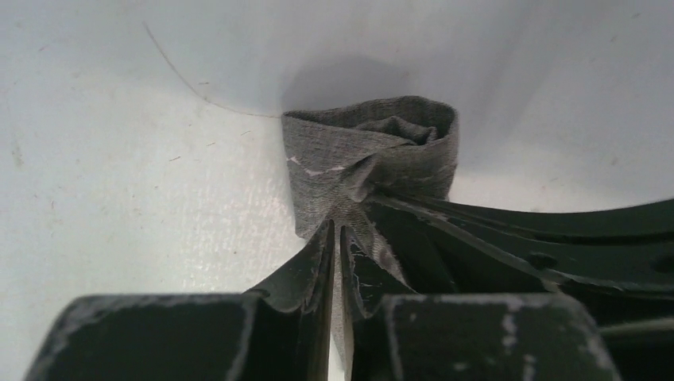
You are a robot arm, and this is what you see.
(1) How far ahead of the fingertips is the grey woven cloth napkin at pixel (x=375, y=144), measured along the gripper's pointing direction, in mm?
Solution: Around 31 mm forward.
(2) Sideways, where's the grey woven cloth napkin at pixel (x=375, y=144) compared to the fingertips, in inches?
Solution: Maybe 0.7 in to the right.
